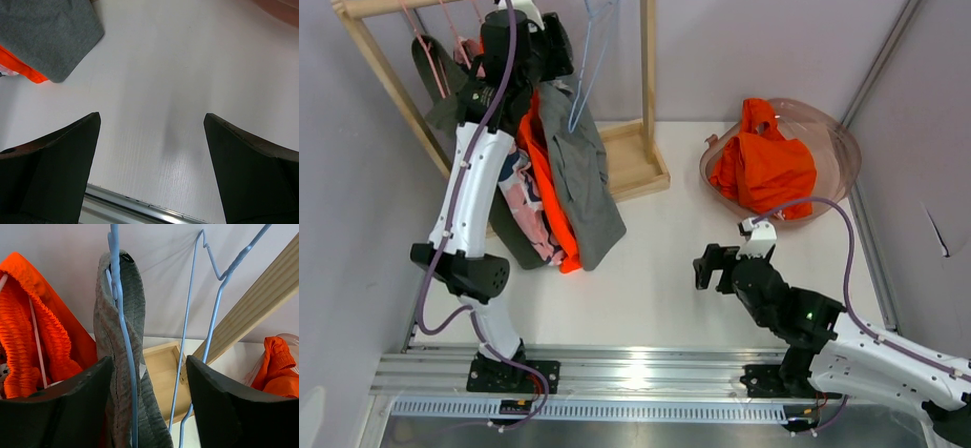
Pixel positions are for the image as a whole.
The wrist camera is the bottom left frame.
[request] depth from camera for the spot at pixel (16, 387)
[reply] 17.2 cm
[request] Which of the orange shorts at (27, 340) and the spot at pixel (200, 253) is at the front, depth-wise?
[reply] The orange shorts at (27, 340)
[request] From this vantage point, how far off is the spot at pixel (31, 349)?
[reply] 20.9 cm
